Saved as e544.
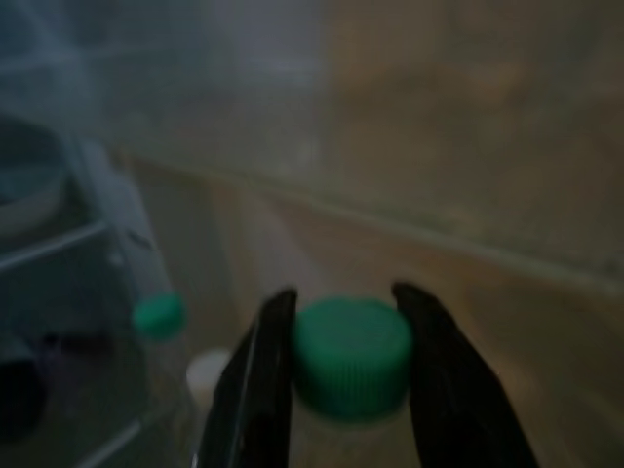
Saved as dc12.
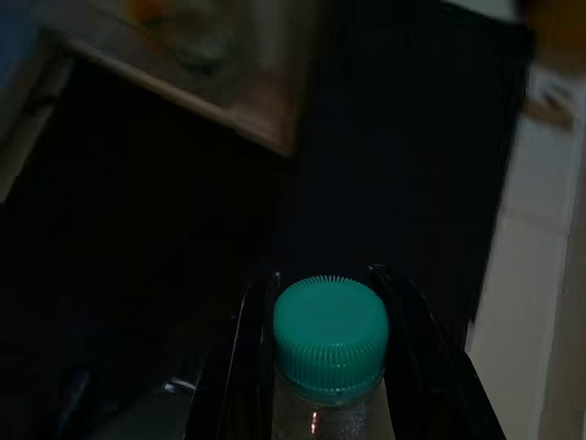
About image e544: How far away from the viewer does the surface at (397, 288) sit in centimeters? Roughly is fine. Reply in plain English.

Maybe 10cm.

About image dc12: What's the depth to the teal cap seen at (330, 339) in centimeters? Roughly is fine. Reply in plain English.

I'd estimate 7cm.

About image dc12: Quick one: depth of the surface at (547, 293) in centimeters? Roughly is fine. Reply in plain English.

It's roughly 71cm from the lens.

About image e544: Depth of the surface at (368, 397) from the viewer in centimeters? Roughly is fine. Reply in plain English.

Estimated at 8cm.

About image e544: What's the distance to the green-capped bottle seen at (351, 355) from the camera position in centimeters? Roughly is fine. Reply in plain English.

I'd say 8cm.

